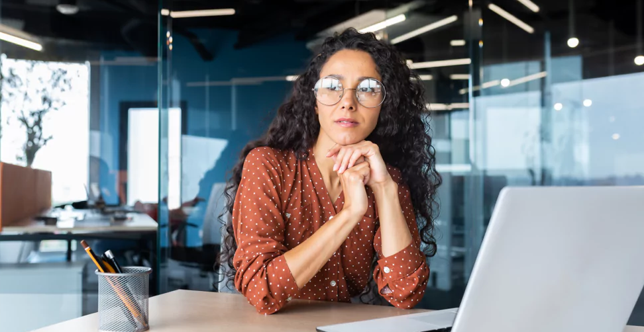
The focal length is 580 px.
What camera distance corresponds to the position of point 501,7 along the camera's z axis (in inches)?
141

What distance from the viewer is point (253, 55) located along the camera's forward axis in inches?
146

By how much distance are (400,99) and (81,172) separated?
2.45 meters

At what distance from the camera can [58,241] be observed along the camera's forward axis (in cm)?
349

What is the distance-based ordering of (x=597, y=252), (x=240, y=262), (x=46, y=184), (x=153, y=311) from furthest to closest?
(x=46, y=184)
(x=240, y=262)
(x=153, y=311)
(x=597, y=252)

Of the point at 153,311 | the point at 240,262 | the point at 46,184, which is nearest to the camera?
the point at 153,311

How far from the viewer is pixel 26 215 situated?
3450 mm

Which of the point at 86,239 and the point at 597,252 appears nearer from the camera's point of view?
the point at 597,252

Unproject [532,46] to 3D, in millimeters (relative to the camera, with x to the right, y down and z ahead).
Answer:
(1294, -736, 3555)

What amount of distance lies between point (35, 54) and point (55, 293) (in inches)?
56.5

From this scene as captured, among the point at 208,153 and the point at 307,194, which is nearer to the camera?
the point at 307,194

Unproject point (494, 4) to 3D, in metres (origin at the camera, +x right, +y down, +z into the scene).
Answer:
(1.07, -1.00, 3.59)

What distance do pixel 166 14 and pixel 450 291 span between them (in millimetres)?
2519

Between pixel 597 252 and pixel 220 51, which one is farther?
pixel 220 51

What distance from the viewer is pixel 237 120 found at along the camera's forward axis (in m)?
3.72

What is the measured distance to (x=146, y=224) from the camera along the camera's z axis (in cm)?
364

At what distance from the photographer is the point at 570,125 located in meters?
3.48

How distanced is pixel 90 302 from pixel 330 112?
257cm

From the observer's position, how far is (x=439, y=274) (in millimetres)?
3695

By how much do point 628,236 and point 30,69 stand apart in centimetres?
343

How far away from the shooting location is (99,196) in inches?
141

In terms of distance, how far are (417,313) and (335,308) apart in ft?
0.59

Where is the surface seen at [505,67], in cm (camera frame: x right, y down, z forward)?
(114, -61, 357)
